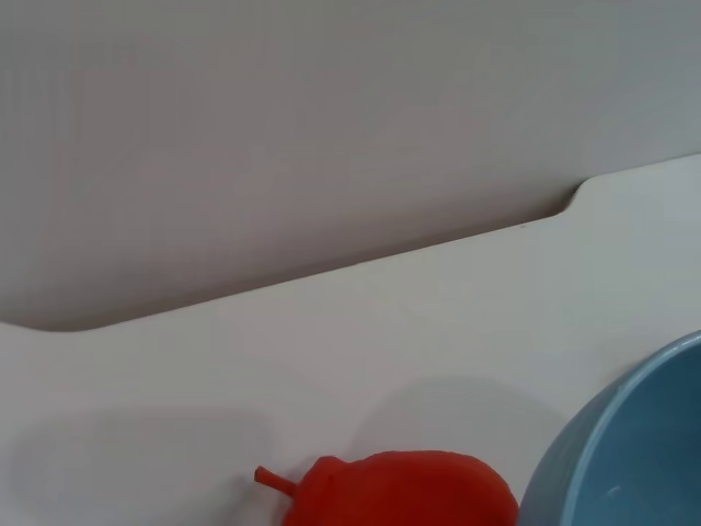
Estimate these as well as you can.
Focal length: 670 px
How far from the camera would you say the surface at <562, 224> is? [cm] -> Around 43.3 cm.
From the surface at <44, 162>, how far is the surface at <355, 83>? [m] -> Estimated: 0.133 m.
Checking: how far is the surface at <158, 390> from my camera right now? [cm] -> Depth: 29.6 cm.
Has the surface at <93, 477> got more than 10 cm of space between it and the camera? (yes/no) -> yes
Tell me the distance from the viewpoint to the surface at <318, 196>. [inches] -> It's roughly 13.7 in from the lens.
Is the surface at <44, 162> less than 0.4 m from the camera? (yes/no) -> yes
